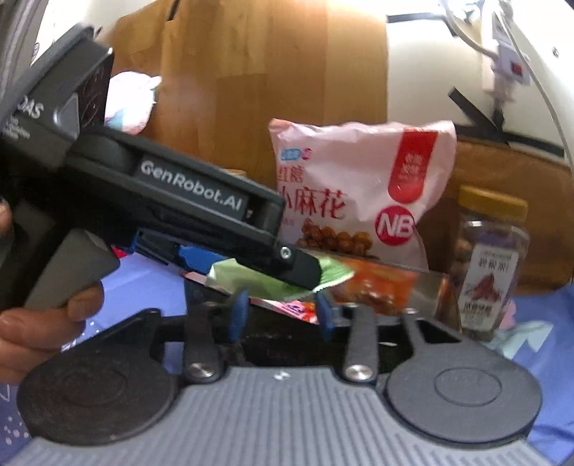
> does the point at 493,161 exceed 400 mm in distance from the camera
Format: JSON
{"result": false}
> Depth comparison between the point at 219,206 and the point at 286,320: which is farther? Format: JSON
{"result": "point at 286,320"}
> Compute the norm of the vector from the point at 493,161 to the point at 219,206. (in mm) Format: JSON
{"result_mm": 349}
